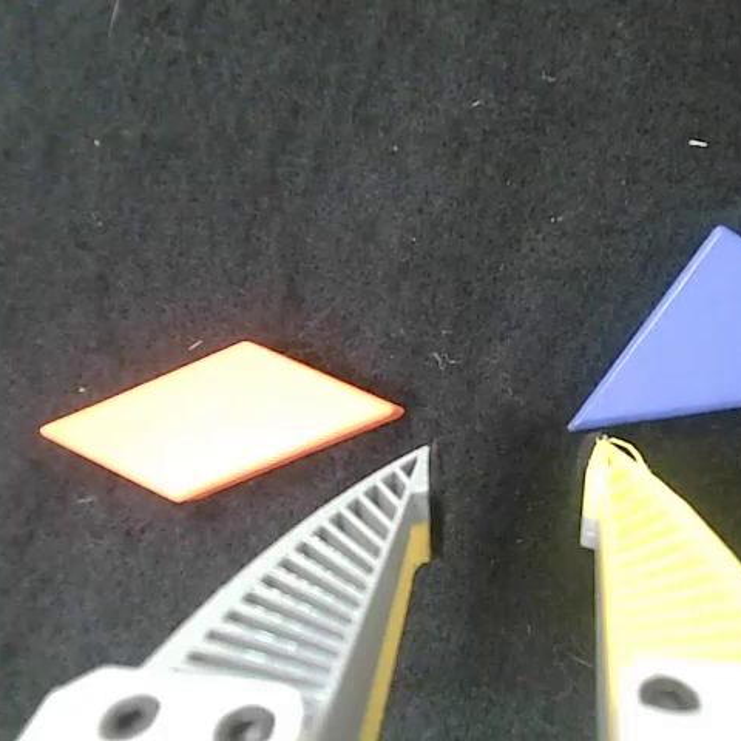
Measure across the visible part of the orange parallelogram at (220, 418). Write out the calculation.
Physical size ≈ 2.9 cm
Edges: (197, 362), (245, 479)
Size in the image = √((245 - 197)² + (479 - 362)²) = 126 px
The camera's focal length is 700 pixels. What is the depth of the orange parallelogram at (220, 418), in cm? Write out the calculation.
Depth = focal length · physical size / size in the image = 700 · 2.9 / 126 = 16.1 cm
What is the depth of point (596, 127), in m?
0.15
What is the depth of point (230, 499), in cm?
15.6
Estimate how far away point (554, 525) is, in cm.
14.3
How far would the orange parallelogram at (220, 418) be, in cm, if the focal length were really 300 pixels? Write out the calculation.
Depth = focal length · physical size / size in the image = 300 · 2.9 / 126 = 6.9 cm
